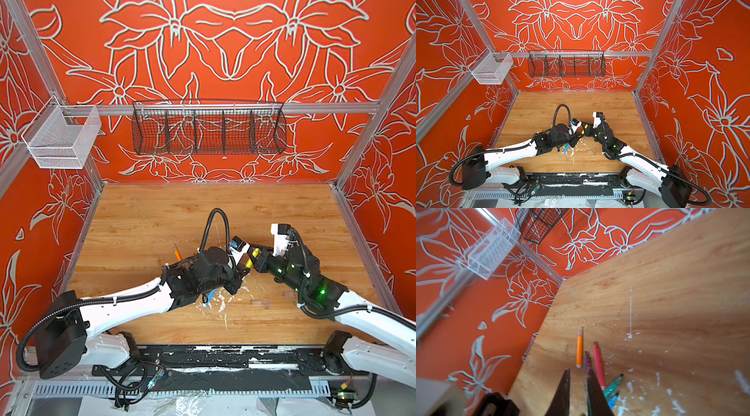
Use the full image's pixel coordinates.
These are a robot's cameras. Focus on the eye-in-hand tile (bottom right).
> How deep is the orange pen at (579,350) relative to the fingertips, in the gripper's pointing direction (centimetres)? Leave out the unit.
22.5
